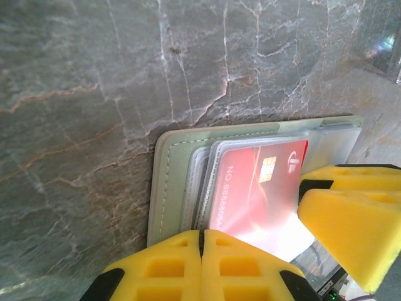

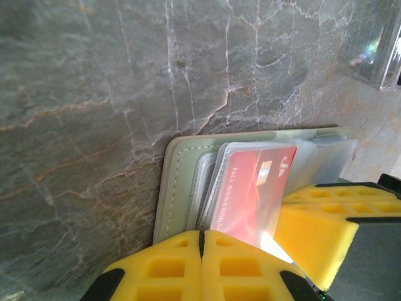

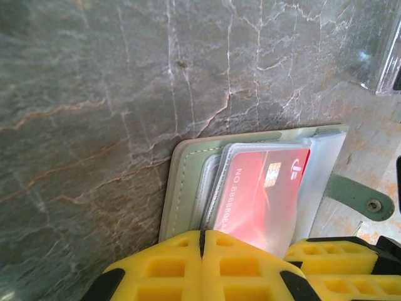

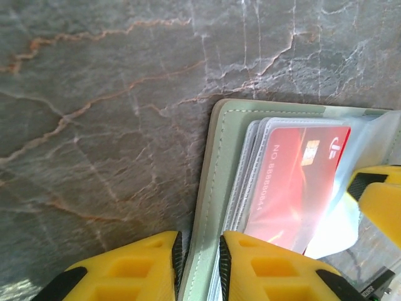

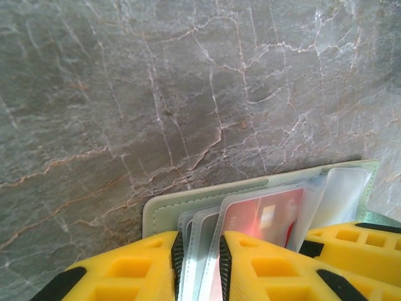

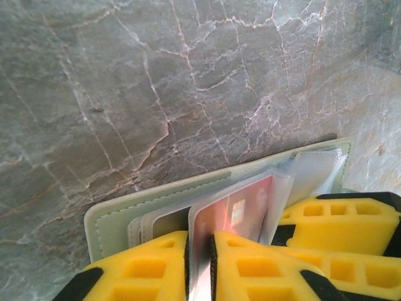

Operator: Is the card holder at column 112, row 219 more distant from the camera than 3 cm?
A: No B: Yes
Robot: B
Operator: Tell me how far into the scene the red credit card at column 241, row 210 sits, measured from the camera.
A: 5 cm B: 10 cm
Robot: B
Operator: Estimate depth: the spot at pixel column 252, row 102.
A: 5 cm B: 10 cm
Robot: B
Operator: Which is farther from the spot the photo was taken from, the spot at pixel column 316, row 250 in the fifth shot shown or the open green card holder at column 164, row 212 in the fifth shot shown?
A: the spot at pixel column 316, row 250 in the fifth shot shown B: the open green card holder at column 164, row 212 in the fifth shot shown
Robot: A
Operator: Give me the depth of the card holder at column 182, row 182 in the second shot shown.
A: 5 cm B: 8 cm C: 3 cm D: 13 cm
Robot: B
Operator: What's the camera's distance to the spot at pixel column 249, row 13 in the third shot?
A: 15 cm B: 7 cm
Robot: B
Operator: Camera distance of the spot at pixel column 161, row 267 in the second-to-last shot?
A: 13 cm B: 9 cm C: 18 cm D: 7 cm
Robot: D
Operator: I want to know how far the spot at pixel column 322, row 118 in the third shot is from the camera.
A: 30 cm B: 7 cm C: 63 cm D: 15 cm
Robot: D
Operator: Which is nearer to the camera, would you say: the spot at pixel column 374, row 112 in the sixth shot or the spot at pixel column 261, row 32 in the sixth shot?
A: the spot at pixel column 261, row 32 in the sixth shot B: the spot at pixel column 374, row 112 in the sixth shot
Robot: A
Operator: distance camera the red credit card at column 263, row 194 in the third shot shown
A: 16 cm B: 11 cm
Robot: B
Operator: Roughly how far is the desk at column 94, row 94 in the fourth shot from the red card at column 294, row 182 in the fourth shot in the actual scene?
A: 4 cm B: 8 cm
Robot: B
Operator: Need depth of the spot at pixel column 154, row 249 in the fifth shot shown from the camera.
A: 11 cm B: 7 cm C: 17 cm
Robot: B
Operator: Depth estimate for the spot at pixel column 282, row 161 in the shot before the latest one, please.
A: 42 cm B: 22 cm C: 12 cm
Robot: C
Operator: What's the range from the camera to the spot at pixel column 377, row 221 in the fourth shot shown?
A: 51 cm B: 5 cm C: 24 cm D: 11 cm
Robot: D
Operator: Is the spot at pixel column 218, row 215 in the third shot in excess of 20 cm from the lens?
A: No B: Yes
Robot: A
